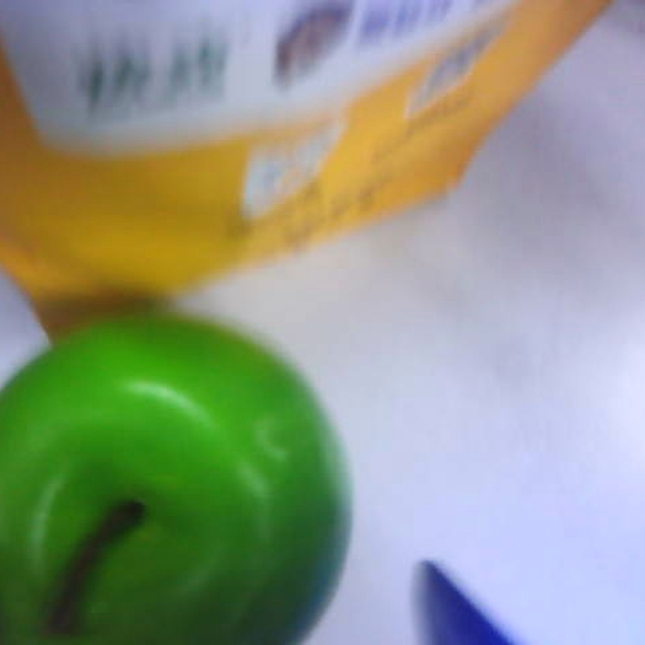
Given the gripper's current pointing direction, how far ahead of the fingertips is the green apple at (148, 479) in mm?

6

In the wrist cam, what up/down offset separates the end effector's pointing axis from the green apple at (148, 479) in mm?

13 up

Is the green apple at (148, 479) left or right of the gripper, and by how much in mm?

7 left

